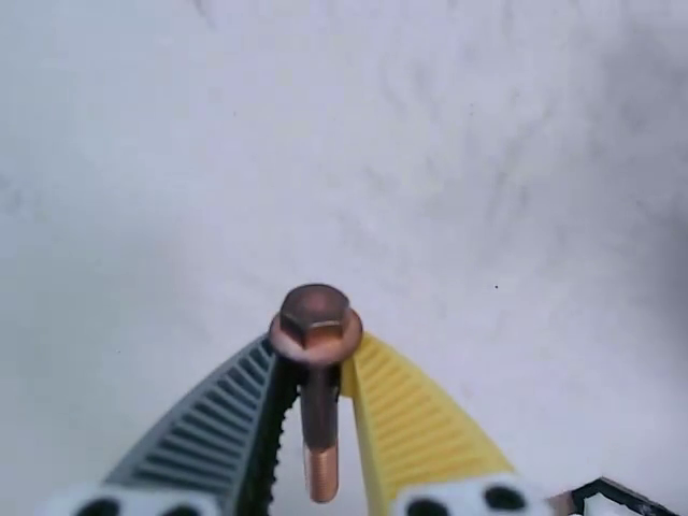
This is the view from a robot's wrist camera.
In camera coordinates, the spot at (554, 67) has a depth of 8.4 in.
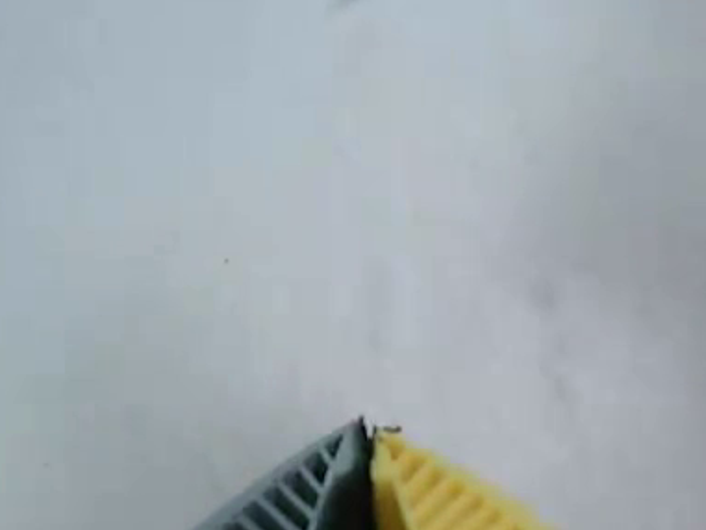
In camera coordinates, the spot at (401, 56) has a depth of 10.4 in.
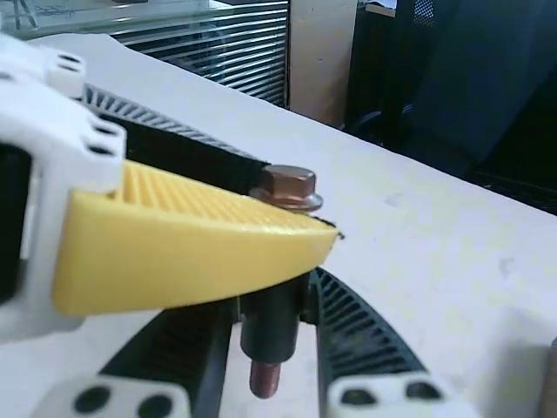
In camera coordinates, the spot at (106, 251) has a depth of 2.7 in.
